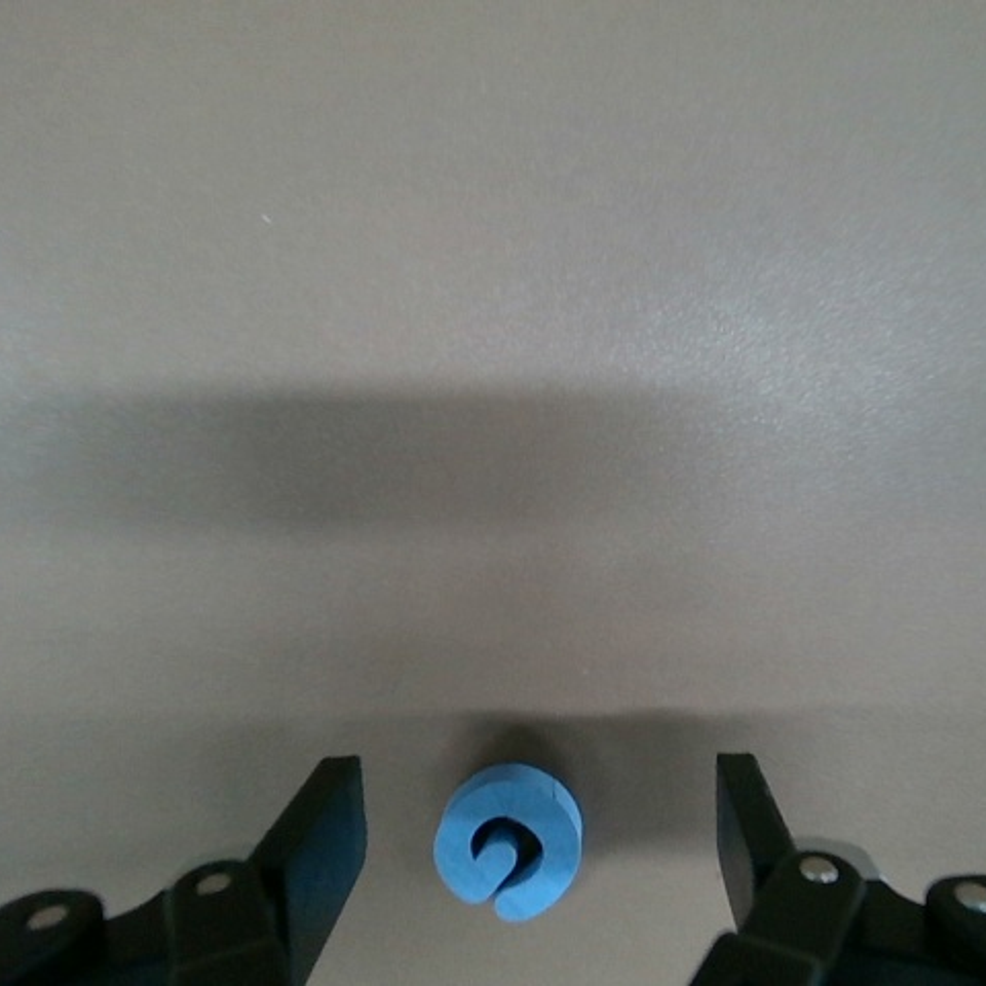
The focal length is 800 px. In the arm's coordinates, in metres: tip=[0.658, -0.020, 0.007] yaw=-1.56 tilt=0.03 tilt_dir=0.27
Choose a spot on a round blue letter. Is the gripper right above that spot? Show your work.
Round blue letter: pixel (510, 841)
Going straight down, the gripper lands at: (540, 766)
Gap right in the picture ≈ -0.006 m
Gap up in the picture ≈ -0.016 m
Picture right, in the arm's axes = (cos(yaw), sin(yaw)) = (cos(-1.56), sin(-1.56)) = (0.011, -1.000)
Picture up, in the arm's axes = (-sin(yaw), cos(yaw)) = (1.000, 0.011)
Move = gap right × picture right + gap up × picture up = -0.006 × (0.011, -1.000) + (-0.016) × (1.000, 0.011) = (-0.016, 0.006) m
Target = tip + move = (0.658, -0.020) + (-0.016, 0.006) = (0.642, -0.014) m
Distance to move = √((-0.016)² + 0.006²) = 0.017 m
Lined up (within 0.02 m)? 0.017 < 0.02, so yes
